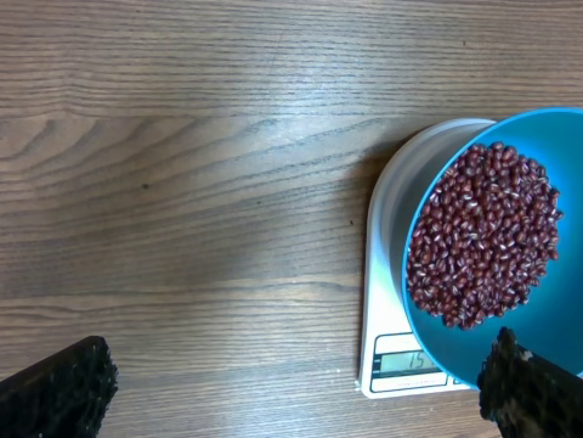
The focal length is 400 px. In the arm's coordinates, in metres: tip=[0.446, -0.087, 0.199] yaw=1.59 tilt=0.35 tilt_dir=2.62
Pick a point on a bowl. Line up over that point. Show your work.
Bowl: at (581, 315)
Spot straight below the gripper: (254, 222)
Offset right in the image: about 0.214 m
Offset up in the image: about -0.055 m
Image right, in the arm's axes = (cos(yaw), sin(yaw)) = (cos(1.59), sin(1.59)) = (-0.019, 1.000)
Image up, in the arm's axes = (-sin(yaw), cos(yaw)) = (-1.000, -0.019)
Move = offset right * image right + offset up * image up = 0.214 * (-0.019, 1.000) + (-0.055) * (-1.000, -0.019) = (0.051, 0.215) m
Goal = tip + move = (0.446, -0.087) + (0.051, 0.215) = (0.497, 0.128) m
Distance to move = sqrt(0.051^2 + 0.215^2) = 0.221 m
Lined up before moving (within 0.02 m)? 0.221 >= 0.02, so no
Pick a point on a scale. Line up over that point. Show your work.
Scale: at (397, 370)
Spot straight below the gripper: (254, 222)
Offset right in the image: about 0.113 m
Offset up in the image: about -0.120 m
Image right, in the arm's axes = (cos(yaw), sin(yaw)) = (cos(1.59), sin(1.59)) = (-0.019, 1.000)
Image up, in the arm's axes = (-sin(yaw), cos(yaw)) = (-1.000, -0.019)
Move = offset right * image right + offset up * image up = 0.113 * (-0.019, 1.000) + (-0.120) * (-1.000, -0.019) = (0.118, 0.115) m
Goal = tip + move = (0.446, -0.087) + (0.118, 0.115) = (0.564, 0.028) m
Distance to move = sqrt(0.118^2 + 0.115^2) = 0.165 m
Lined up before moving (within 0.02 m)? 0.165 >= 0.02, so no
